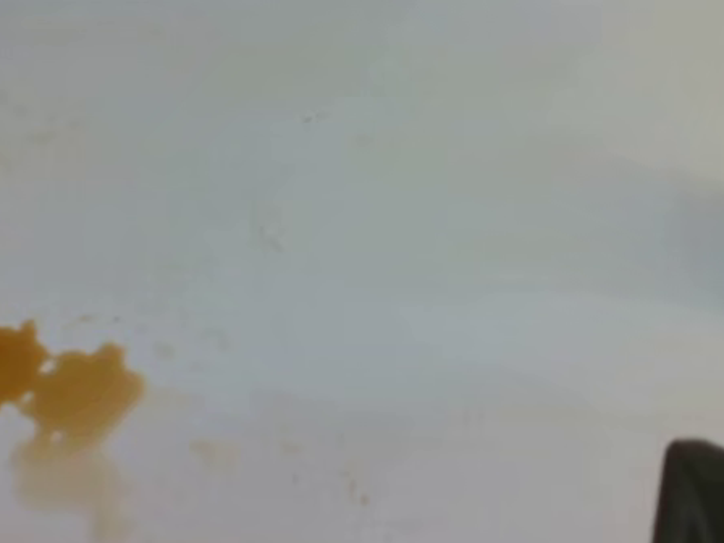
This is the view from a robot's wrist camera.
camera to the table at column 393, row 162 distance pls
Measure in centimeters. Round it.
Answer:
41 cm
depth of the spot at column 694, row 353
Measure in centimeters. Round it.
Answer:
34 cm
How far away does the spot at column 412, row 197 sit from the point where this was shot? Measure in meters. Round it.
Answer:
0.39 m
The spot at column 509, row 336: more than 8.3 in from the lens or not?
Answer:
yep
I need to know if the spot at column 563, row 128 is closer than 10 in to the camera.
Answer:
nope
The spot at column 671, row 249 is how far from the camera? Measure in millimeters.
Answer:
377 mm
